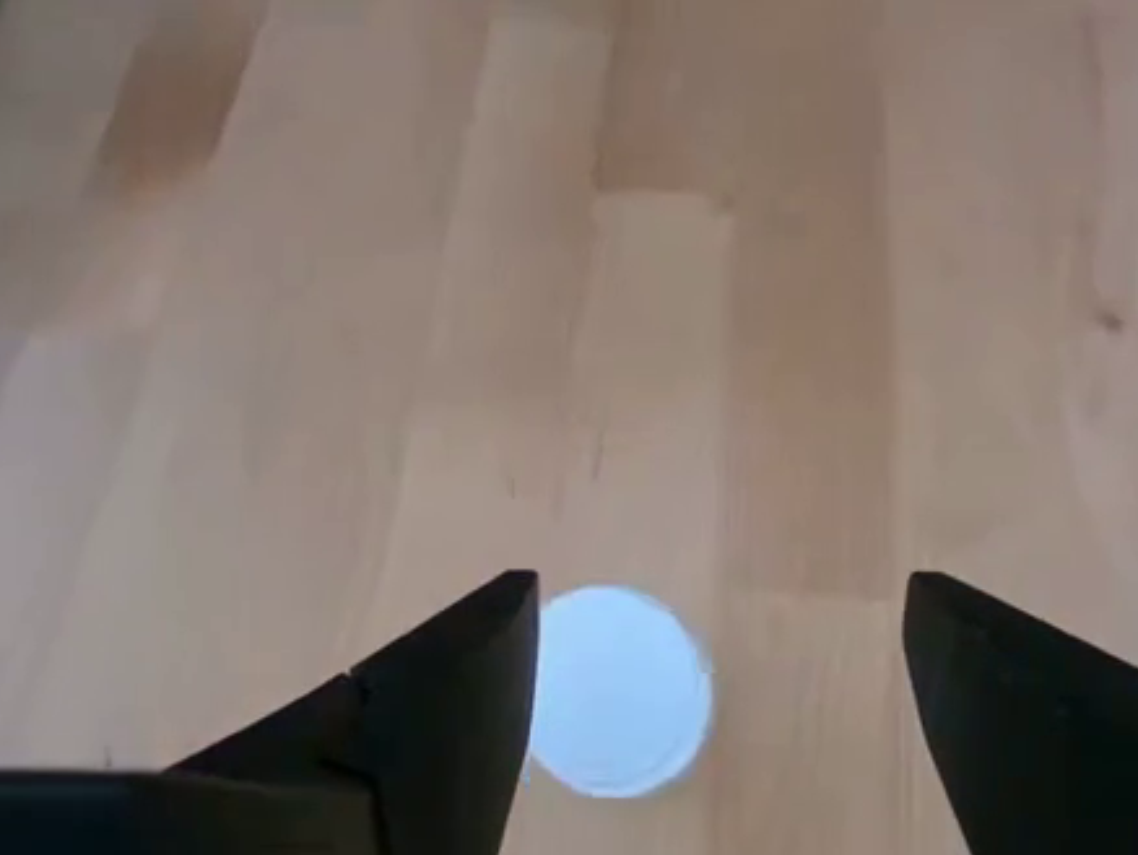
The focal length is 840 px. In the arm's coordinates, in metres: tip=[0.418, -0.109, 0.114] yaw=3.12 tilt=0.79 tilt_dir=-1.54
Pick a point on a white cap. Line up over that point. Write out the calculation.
White cap: pixel (622, 700)
Where the gripper would land: (692, 677)
Error right in the image: about -0.012 m
Error up in the image: about -0.004 m
Image right, in the arm's axes = (cos(yaw), sin(yaw)) = (cos(3.12), sin(3.12)) = (-1.000, 0.022)
Image up, in the arm's axes = (-sin(yaw), cos(yaw)) = (-0.022, -1.000)
Move = error right * image right + error up * image up = -0.012 * (-1.000, 0.022) + (-0.004) * (-0.022, -1.000) = (0.012, 0.004) m
Goal = tip + move = (0.418, -0.109) + (0.012, 0.004) = (0.430, -0.105) m
Length of the move = sqrt(0.012^2 + 0.004^2) = 0.013 m
Already lined up (within 0.02 m)? 0.013 < 0.02, so yes
